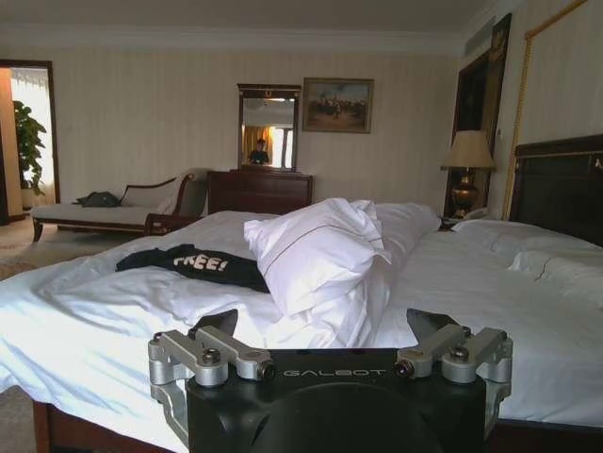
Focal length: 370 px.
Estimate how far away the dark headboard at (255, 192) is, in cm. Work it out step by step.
True size: about 112.8 cm
Endpoints: (208, 192), (312, 192)
Size in pixels = 312 - 208 = 104 px
Depth = focal length * true size / size in pixels = 370 * 112.8 / 104 = 401.3 cm
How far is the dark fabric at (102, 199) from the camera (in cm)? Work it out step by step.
True size: about 47.7 cm
Endpoints: (77, 199), (118, 199)
Size in pixels = 118 - 77 = 41 px
Depth = focal length * true size / size in pixels = 370 * 47.7 / 41 = 430.5 cm
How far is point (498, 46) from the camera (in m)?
3.009
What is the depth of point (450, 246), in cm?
200.5
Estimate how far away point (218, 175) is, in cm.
399.7
